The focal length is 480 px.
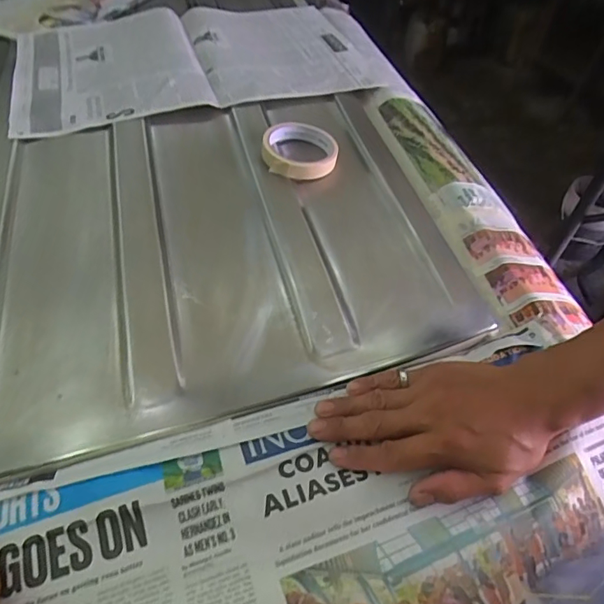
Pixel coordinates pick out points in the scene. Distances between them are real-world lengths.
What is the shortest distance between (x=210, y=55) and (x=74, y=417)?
1.947 feet

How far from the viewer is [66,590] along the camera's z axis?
30.7 cm

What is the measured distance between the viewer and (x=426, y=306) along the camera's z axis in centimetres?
46.9

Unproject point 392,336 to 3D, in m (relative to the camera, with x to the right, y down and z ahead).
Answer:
(0.083, 0.032, 0.439)

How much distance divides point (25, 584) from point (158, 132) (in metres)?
0.499

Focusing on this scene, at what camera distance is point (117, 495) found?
334mm

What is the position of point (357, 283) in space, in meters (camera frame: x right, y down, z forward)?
(0.055, -0.018, 0.472)

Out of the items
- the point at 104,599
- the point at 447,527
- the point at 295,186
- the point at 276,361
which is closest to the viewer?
the point at 104,599

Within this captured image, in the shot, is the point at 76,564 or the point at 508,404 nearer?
the point at 76,564

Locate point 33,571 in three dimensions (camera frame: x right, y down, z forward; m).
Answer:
(-0.176, 0.177, 0.312)

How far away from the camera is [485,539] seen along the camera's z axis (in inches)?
12.95

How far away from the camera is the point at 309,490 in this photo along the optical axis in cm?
34.5

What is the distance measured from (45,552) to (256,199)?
15.06 inches

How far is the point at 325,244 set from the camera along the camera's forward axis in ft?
1.667

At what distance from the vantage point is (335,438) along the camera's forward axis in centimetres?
36.4

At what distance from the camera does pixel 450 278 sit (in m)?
0.495

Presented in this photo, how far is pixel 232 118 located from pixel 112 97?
17.1 cm

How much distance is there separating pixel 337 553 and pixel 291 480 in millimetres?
57

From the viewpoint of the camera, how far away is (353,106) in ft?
2.268

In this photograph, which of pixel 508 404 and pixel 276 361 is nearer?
pixel 508 404

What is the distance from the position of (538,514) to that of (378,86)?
610 millimetres

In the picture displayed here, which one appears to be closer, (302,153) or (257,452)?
(257,452)

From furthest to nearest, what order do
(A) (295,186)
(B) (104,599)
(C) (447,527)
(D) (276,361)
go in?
(A) (295,186) > (D) (276,361) > (C) (447,527) > (B) (104,599)
